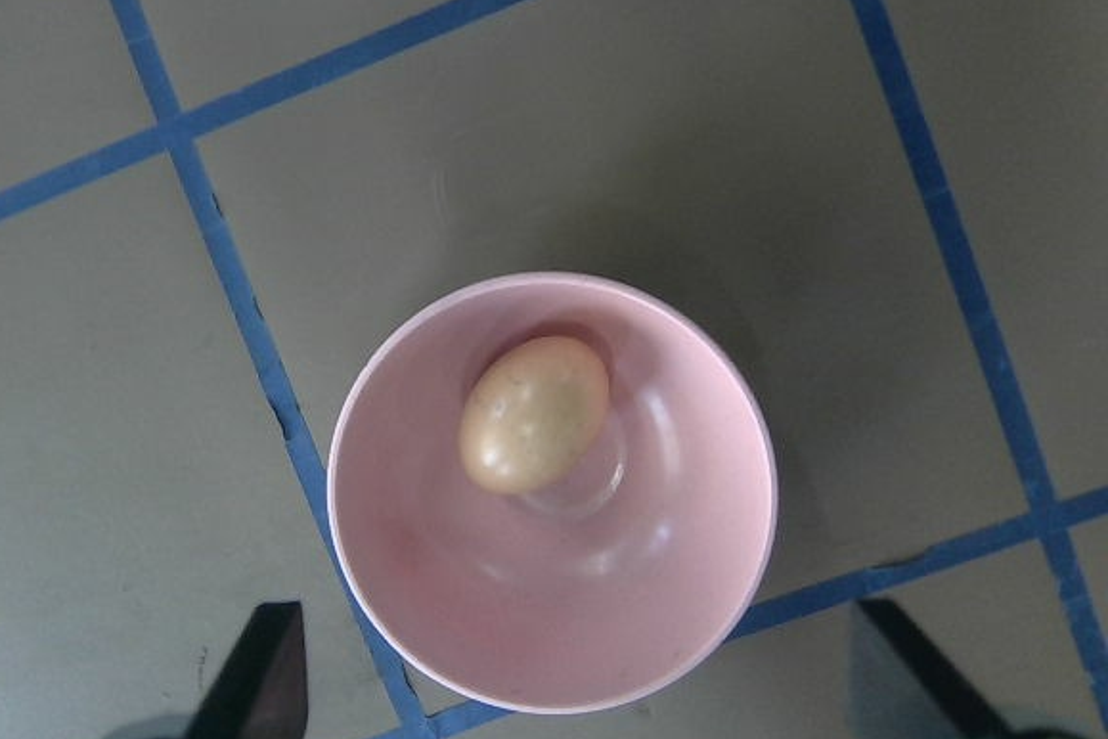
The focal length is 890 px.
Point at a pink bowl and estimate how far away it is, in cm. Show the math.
Position in the image: (630, 627)
Edge pixels: (328, 493), (775, 493)
Span in the image = 775 - 328 = 447 px
Actual span ≈ 13.5 cm
Distance from the camera = focal length · actual span / span in the image = 890 · 13.5 / 447 = 26.9 cm
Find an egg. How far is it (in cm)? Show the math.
Position in the image: (534, 412)
Edge pixels: (476, 481), (591, 347)
Span in the image = √((591 - 476)² + (481 - 347)²) = 177 px
Actual span ≈ 5.8 cm
Distance from the camera = focal length · actual span / span in the image = 890 · 5.8 / 177 = 29.2 cm
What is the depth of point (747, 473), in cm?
27.3
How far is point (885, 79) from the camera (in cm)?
30.0
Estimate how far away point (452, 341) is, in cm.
28.5
